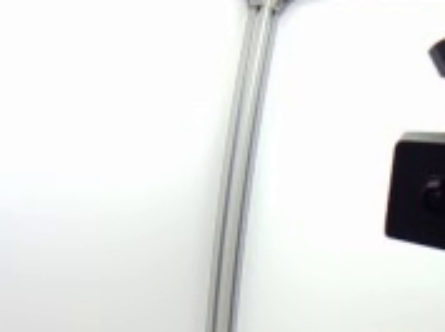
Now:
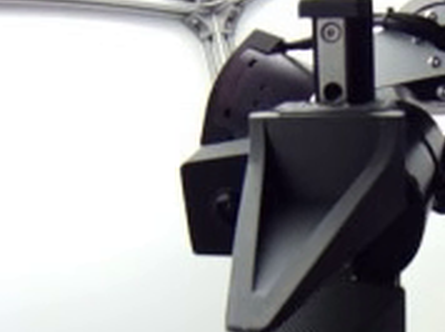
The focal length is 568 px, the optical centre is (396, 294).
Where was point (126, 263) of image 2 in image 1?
[95, 192]
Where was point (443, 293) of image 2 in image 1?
out of view
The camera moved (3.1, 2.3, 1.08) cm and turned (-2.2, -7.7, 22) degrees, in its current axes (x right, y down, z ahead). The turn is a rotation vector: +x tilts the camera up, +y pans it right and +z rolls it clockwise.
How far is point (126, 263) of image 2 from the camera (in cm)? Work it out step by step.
Match in image 1: (95, 192)
Lens distortion: too large to triangulate
Estimated depth ≈ 72.5 cm
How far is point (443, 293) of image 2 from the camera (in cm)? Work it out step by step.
Match in image 1: out of view, so can't triangulate
Estimated depth ≈ 87.0 cm
